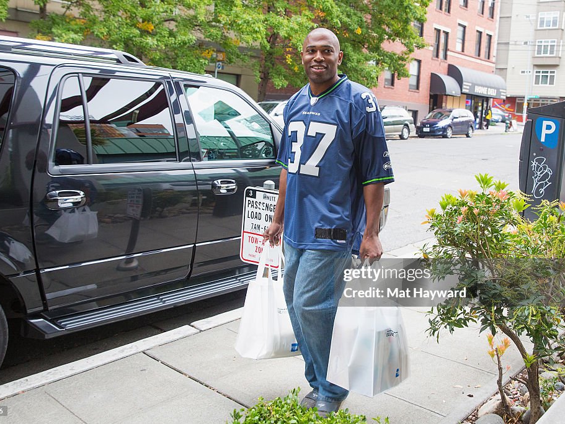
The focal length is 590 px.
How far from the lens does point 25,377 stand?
354 cm

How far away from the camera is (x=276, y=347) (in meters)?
3.24

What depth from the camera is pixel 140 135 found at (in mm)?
4194

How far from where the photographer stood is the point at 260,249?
4.16 m

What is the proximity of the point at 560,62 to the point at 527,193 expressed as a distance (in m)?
64.0

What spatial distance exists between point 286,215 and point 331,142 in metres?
0.46

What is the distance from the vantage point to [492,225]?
309 centimetres

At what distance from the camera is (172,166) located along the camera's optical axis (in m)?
4.31

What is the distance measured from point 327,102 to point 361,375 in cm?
130

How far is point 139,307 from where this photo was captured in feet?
13.4

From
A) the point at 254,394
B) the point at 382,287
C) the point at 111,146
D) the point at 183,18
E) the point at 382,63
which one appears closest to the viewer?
the point at 382,287

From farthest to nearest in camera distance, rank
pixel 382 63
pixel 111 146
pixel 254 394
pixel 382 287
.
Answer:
pixel 382 63
pixel 111 146
pixel 254 394
pixel 382 287

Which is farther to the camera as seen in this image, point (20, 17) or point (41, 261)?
point (20, 17)

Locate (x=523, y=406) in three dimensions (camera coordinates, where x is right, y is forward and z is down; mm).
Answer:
(1320, 3266, 1069)

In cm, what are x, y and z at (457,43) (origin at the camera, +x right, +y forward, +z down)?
(1232, 4185, -1184)

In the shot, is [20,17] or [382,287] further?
[20,17]

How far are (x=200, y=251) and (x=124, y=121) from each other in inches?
44.4

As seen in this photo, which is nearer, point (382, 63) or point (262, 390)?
point (262, 390)

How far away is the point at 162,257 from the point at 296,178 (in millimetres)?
1707

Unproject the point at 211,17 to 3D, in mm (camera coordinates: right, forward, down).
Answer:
(-2045, 17045, -5630)

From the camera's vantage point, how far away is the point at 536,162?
17.3 feet

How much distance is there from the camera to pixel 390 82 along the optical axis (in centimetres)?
3562

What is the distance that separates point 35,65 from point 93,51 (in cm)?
81
